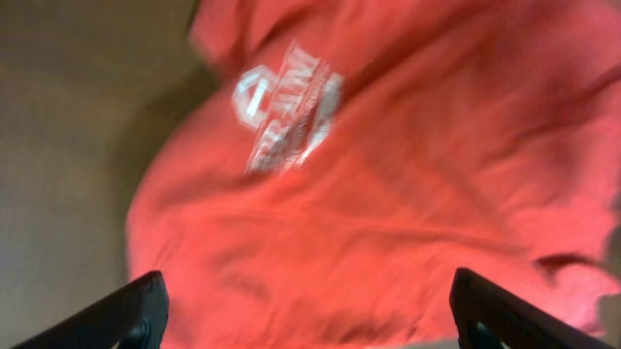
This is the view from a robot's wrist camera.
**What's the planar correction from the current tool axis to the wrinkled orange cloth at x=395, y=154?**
84 millimeters right; 47 millimeters down

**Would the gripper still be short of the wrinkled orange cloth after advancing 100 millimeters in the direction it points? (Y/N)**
Y

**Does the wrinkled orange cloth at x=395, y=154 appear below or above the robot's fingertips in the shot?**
above

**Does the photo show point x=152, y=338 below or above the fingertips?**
below

